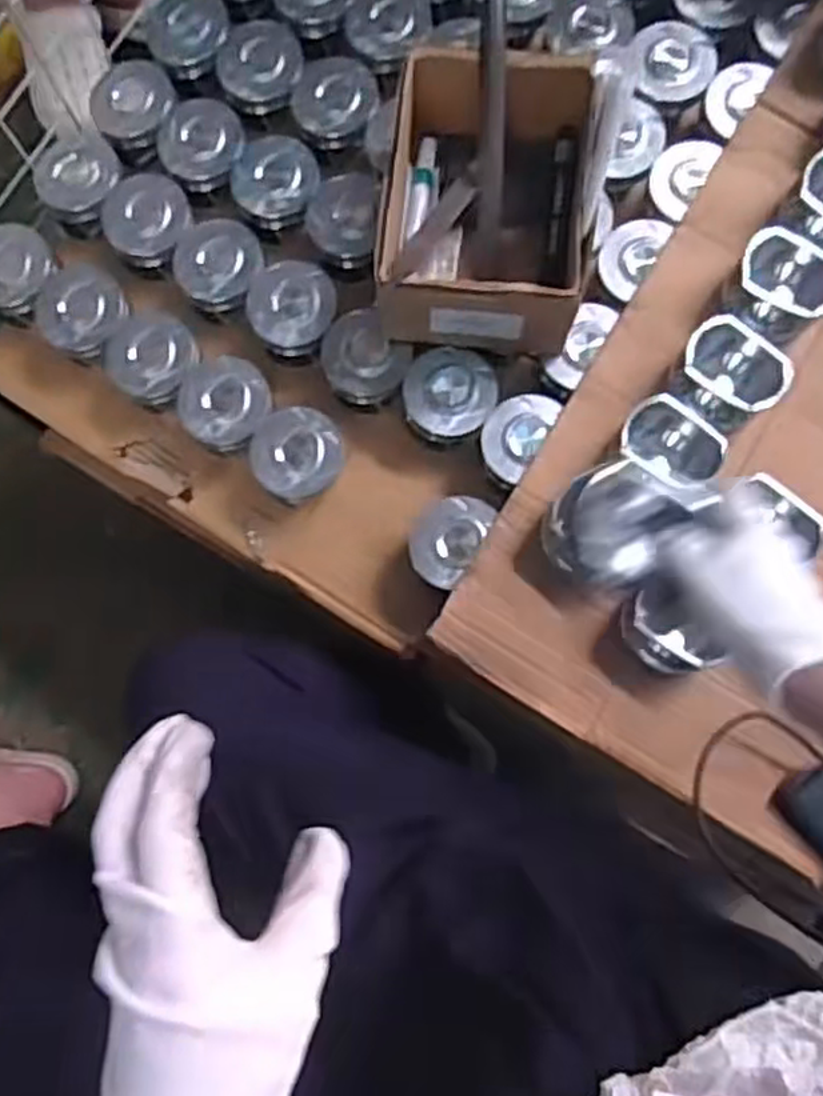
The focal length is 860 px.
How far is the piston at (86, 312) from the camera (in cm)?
76.0
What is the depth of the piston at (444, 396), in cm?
71.1
